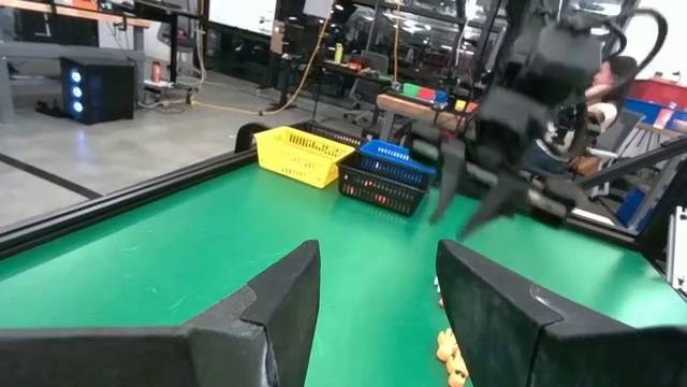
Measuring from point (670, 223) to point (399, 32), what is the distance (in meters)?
3.617

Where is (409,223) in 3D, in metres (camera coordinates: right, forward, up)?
(0.102, 0.574, -0.042)

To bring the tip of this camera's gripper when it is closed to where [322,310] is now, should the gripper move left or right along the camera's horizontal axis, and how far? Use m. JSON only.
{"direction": "left", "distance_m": 0.035}

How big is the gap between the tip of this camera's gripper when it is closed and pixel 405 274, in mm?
341

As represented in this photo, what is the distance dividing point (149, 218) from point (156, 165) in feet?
9.230

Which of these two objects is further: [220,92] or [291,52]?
[220,92]

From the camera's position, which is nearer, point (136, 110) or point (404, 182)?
point (404, 182)

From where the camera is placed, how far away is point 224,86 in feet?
17.348

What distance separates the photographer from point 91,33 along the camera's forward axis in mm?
3483

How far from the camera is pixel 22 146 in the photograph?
2641 mm

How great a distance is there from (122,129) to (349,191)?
11.941ft

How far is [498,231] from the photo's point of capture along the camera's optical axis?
0.615 metres

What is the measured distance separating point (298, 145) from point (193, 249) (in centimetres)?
37.6

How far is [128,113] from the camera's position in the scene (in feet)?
11.944

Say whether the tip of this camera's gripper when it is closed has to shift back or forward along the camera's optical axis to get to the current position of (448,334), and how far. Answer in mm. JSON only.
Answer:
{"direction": "forward", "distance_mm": 233}

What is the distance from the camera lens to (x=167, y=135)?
3524mm

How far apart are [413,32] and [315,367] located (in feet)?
13.113

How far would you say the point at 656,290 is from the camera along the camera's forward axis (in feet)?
1.788

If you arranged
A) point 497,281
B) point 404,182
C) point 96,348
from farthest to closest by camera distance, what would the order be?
1. point 404,182
2. point 497,281
3. point 96,348

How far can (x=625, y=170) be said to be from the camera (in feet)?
2.083

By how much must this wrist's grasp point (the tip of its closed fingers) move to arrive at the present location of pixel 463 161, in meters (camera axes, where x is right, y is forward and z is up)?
(0.114, 0.262, 0.057)

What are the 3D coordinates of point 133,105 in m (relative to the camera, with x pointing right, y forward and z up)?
(-2.253, 3.644, 0.965)

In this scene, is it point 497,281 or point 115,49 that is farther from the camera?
point 115,49

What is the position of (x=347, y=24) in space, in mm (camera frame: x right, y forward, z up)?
(-1, 3883, 1937)

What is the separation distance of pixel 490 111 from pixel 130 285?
37.7 cm

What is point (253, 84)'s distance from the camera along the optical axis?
493.7 centimetres

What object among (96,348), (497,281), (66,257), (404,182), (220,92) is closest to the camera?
(96,348)
